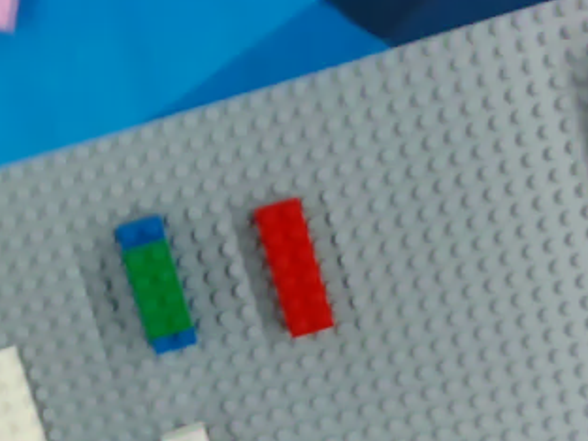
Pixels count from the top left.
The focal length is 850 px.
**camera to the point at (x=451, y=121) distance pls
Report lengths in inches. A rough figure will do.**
12 inches

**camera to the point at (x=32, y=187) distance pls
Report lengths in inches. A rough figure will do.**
12 inches

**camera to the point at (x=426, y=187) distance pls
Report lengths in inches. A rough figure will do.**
12 inches

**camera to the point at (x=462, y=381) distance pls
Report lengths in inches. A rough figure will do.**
13 inches

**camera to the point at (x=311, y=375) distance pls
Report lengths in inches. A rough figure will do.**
12 inches

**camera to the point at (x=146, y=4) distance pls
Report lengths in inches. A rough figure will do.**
12 inches

